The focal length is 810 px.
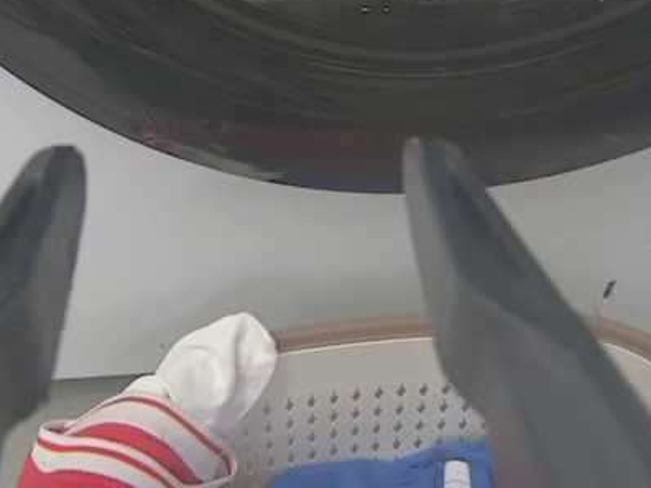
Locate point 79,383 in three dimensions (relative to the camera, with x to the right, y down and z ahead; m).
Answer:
(-0.174, 0.097, 0.582)

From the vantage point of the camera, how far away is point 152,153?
41.7 centimetres

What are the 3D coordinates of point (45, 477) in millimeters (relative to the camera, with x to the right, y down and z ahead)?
(-127, 104, 378)

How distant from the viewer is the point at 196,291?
0.50 metres

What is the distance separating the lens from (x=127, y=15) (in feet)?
1.05

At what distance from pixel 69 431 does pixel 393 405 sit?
0.597ft

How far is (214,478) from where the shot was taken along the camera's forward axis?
444mm

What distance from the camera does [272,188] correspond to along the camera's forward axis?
442 millimetres

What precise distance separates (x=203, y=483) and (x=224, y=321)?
8.0cm

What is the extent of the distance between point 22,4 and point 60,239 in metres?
0.25

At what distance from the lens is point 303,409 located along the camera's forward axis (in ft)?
1.57

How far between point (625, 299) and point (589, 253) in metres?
0.06

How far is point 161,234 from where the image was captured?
461mm

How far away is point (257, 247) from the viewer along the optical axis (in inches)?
18.75

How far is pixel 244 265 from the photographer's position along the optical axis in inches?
19.15

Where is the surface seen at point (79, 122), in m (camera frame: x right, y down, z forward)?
(-0.125, -0.061, 0.398)
